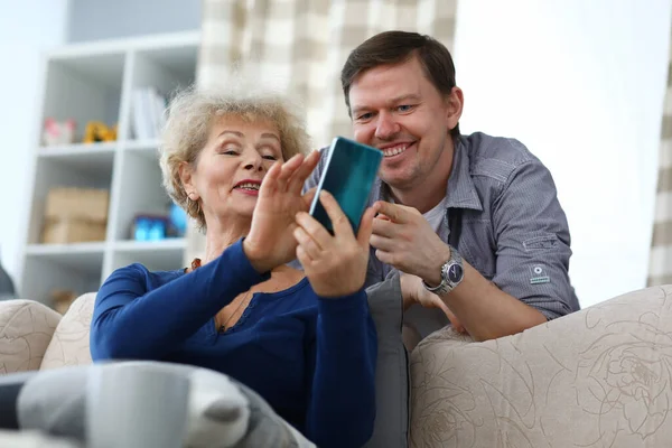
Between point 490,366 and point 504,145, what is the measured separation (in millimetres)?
672

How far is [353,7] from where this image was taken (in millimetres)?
3328

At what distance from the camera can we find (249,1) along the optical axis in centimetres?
363

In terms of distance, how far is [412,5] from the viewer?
3326 millimetres

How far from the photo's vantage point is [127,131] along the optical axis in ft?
12.3

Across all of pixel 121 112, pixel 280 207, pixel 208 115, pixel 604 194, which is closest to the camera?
pixel 280 207

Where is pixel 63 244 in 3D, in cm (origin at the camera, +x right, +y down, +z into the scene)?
(-122, 9, 371)

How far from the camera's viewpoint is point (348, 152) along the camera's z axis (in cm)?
108

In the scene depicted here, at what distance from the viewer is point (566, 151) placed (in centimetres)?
310

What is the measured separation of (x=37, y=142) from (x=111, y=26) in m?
0.79

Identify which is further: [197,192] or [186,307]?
[197,192]

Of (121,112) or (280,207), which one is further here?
(121,112)

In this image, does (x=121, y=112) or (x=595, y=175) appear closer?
(x=595, y=175)

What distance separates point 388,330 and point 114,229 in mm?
2505

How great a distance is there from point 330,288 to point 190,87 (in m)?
0.83

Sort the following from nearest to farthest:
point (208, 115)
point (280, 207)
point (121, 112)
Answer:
1. point (280, 207)
2. point (208, 115)
3. point (121, 112)

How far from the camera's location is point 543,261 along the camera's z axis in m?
1.60

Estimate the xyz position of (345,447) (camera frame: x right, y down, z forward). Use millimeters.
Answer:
(14, 335, 1242)

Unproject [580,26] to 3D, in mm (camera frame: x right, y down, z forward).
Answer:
(947, -765, 3205)

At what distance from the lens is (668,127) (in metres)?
2.89

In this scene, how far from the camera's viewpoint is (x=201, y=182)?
62.8 inches

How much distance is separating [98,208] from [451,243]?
2.38 meters

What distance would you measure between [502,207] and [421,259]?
0.36m
